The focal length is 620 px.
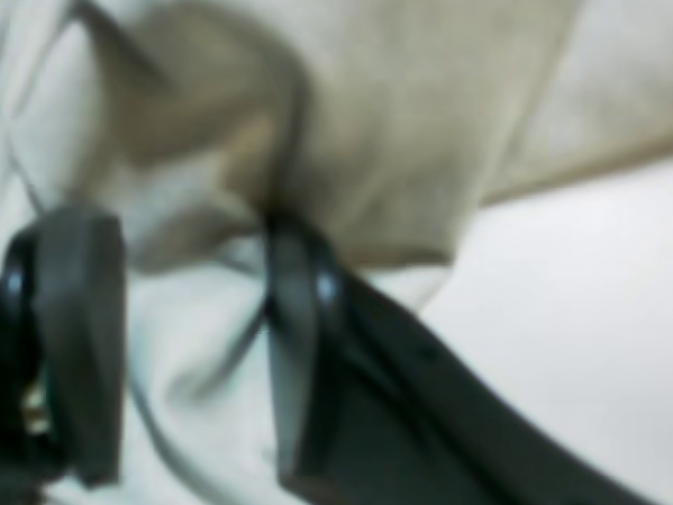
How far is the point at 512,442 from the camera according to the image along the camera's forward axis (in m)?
0.069

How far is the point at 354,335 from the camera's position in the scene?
87mm

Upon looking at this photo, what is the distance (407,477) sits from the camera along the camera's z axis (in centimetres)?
7.7

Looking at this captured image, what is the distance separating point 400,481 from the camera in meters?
0.078

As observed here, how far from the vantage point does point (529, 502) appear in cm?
6.0

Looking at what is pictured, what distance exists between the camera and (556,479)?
64mm

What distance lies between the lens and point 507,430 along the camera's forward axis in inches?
2.81

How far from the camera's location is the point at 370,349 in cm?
8.5
